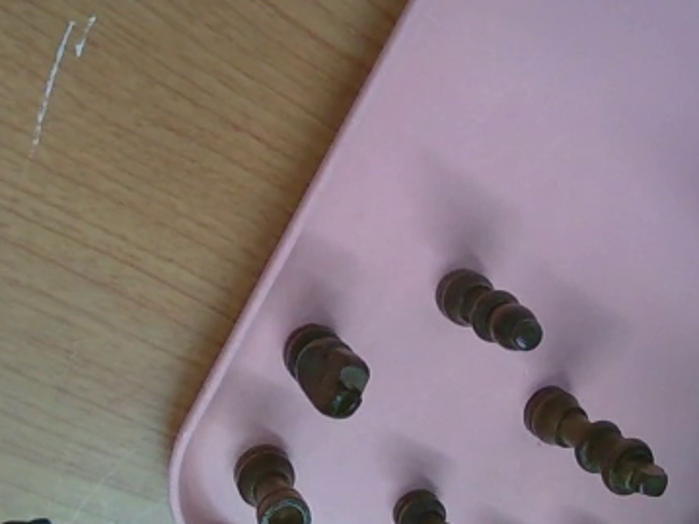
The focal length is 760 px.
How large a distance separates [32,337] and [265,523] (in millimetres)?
75

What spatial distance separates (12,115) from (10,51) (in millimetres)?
15

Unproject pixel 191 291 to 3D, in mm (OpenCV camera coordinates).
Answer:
(-42, 8, 207)

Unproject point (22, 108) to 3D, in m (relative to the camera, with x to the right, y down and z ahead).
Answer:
(-0.077, -0.036, 0.188)

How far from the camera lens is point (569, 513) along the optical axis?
0.841ft

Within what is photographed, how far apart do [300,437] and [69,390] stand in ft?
0.210

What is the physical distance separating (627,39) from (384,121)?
0.274 feet

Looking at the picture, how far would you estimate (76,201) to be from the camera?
0.641 feet

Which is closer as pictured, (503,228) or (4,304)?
(4,304)

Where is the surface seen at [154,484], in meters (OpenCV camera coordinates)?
(-0.054, 0.062, 0.213)

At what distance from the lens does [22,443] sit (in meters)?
0.201

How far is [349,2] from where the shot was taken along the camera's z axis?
20.6 cm

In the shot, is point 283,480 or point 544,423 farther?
point 544,423

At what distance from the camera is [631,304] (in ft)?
0.815

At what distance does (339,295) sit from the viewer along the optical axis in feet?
0.712

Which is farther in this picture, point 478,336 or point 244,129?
point 478,336

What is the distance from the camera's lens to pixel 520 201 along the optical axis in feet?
0.752

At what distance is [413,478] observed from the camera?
0.771 feet

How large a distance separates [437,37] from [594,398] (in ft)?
0.422

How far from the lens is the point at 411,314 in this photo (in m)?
0.225

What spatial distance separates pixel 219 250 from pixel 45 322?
47mm
